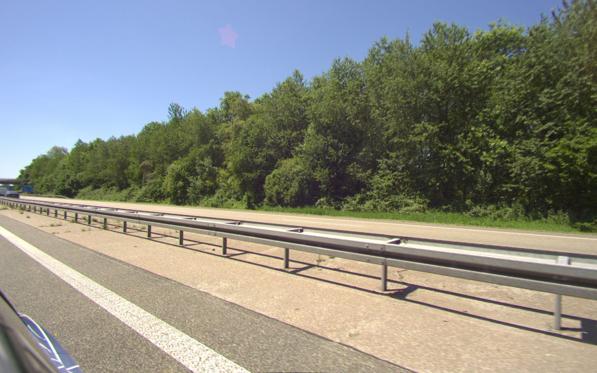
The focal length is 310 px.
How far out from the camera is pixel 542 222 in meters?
19.3

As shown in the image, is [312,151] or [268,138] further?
[268,138]

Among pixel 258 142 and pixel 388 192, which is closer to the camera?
pixel 388 192

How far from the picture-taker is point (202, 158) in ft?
171

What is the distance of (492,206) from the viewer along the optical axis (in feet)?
75.5

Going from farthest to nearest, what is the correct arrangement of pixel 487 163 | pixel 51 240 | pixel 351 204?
pixel 351 204, pixel 487 163, pixel 51 240

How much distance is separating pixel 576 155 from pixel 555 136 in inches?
129

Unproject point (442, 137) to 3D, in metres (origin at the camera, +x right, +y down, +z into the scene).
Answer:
(12.44, -3.91, 25.86)

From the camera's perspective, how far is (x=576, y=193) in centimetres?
2134

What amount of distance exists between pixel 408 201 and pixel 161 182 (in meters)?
47.3

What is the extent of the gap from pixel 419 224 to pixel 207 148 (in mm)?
38071

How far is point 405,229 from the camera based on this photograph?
15.1 meters

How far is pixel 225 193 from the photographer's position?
4697 centimetres

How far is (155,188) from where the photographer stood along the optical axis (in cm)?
5878

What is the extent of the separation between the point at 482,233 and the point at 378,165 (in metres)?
18.9

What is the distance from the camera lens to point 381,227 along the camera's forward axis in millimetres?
16590

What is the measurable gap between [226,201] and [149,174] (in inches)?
1068

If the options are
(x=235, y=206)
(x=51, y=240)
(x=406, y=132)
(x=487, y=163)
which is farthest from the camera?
(x=235, y=206)

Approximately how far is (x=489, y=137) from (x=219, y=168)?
37343 millimetres

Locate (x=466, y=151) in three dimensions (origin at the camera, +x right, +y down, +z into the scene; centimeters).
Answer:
(1343, -255, 2415)

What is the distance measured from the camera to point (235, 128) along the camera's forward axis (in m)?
45.0

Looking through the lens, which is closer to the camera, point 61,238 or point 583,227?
point 61,238

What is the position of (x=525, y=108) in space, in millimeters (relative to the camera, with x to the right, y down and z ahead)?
(17015, -5536, 22789)
